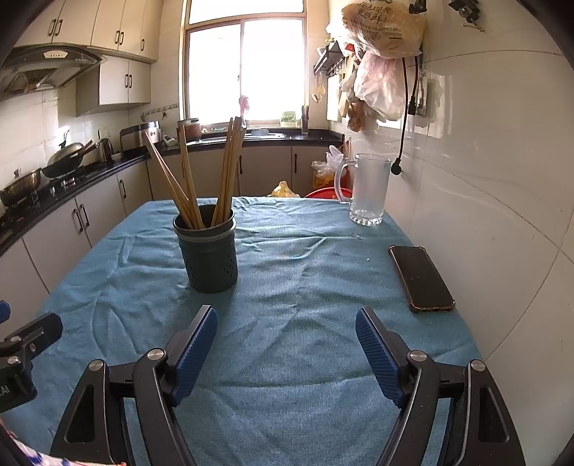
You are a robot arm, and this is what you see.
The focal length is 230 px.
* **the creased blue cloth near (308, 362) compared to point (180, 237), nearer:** creased blue cloth near (308, 362)
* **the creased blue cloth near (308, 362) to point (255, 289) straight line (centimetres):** 13.3
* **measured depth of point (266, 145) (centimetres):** 141.8
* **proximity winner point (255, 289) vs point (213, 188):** point (255, 289)
